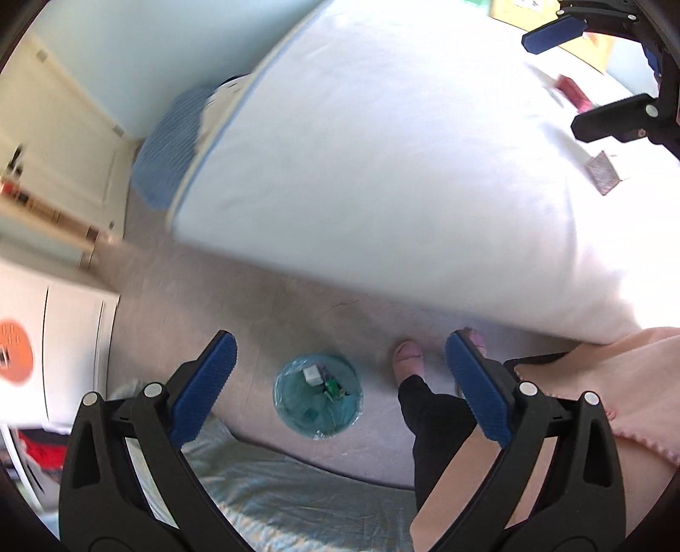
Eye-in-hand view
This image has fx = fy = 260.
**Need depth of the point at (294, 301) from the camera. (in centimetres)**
96.1 cm

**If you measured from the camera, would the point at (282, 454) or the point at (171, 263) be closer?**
the point at (282, 454)

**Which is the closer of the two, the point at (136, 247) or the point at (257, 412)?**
the point at (257, 412)

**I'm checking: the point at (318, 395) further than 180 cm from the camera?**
no

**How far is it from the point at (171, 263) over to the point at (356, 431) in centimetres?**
109.1 cm

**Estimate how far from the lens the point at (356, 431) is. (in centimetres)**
81.9 cm

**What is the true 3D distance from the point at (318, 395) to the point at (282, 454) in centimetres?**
31.6 cm

